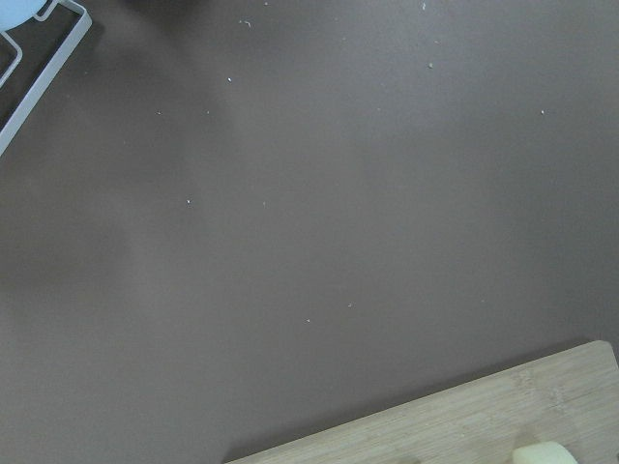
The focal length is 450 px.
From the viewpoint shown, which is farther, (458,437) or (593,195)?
(593,195)

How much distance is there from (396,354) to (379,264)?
0.240 ft

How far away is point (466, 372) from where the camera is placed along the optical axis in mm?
367

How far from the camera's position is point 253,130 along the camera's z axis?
0.38 meters

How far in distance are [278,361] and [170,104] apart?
0.738ft

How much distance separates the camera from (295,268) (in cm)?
36.2

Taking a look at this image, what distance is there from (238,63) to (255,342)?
0.769ft

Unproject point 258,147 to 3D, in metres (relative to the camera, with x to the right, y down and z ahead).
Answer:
(-0.043, -0.073, 0.375)

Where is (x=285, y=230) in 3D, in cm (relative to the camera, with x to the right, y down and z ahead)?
(-2.0, -0.3, 36.6)

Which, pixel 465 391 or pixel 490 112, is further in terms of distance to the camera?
pixel 490 112

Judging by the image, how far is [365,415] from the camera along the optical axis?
0.35 meters

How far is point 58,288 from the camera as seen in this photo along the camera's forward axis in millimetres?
335

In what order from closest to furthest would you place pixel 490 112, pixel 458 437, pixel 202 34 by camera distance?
pixel 458 437 → pixel 202 34 → pixel 490 112

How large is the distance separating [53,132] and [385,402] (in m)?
0.34

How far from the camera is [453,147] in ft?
1.31

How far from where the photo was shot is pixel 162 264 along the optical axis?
34.8 centimetres

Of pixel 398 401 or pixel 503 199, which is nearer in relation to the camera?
pixel 398 401

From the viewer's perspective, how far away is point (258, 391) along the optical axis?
342 millimetres

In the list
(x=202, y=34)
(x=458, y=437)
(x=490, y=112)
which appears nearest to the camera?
(x=458, y=437)

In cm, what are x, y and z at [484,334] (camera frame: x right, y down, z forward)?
(14.5, 8.4, 37.4)

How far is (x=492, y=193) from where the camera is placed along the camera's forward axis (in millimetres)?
398

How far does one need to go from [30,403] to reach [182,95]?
260mm

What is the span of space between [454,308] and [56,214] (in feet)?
1.06
